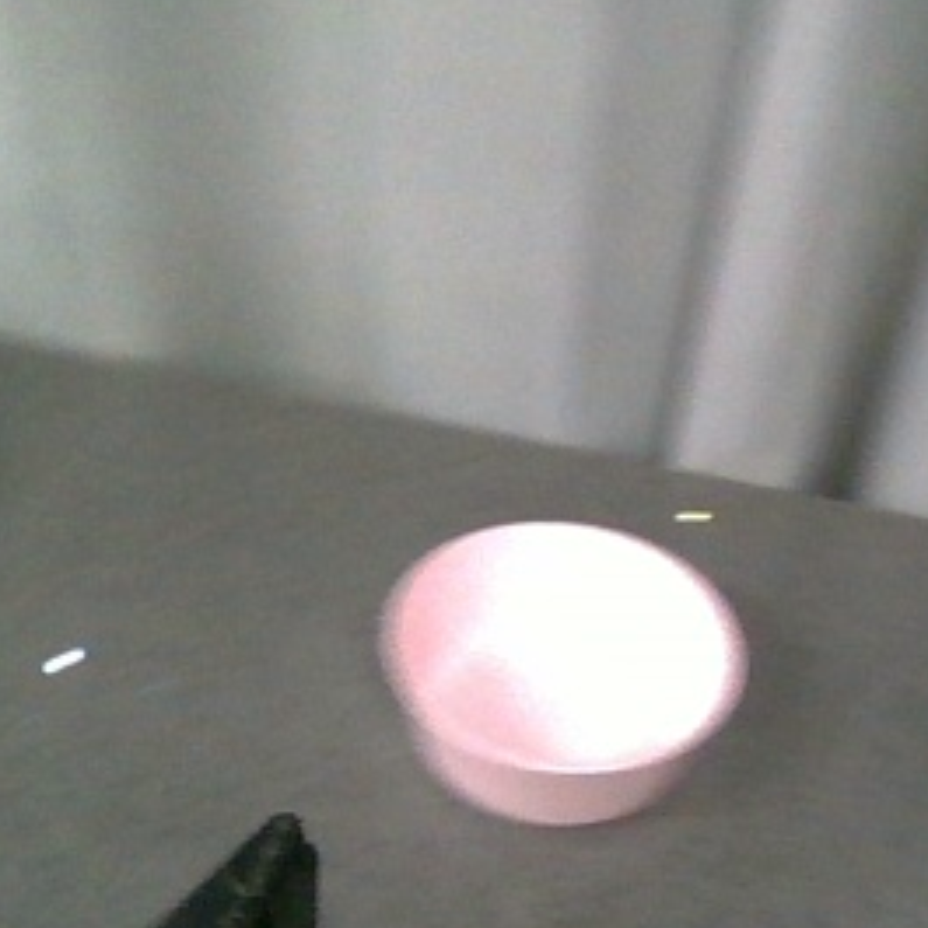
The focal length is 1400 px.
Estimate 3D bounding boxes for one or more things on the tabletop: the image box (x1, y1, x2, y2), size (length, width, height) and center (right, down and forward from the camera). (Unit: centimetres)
pink bowl: [382, 522, 746, 826], [12.2, 11.6, 4.3], [3.3, 7.8, 49.7] cm

